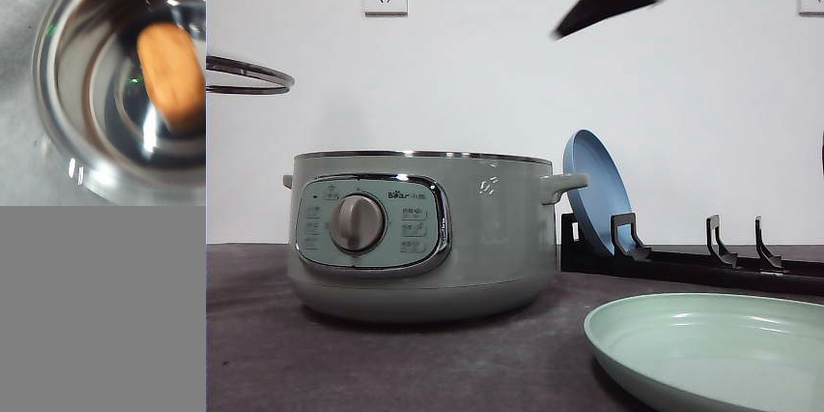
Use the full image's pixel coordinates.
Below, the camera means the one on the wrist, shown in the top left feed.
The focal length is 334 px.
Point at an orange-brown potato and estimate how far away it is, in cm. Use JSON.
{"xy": [171, 75], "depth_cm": 28.9}
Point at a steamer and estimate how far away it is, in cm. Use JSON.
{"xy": [67, 72], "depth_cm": 30.7}
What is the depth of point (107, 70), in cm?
34.0
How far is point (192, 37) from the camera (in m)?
0.347
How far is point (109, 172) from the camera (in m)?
0.243
